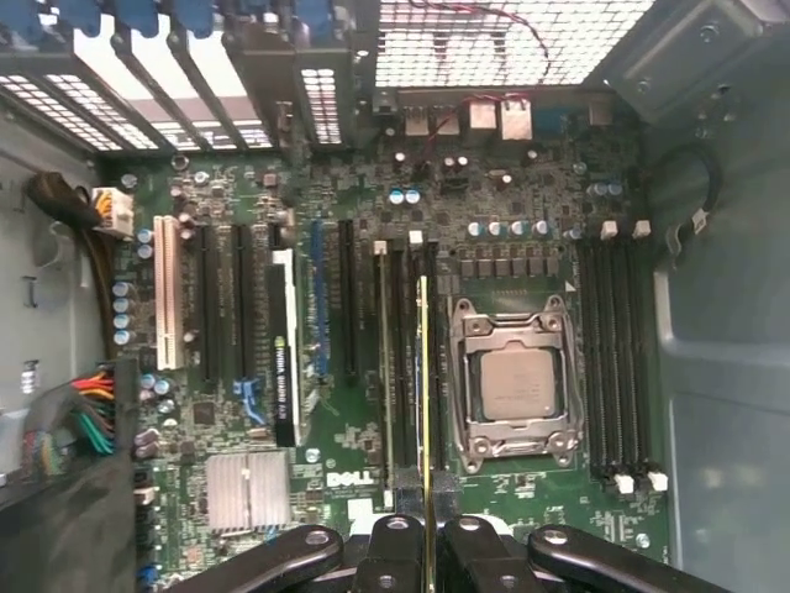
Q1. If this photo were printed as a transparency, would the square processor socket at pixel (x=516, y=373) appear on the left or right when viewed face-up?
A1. right

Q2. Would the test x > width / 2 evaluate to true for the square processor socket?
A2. yes

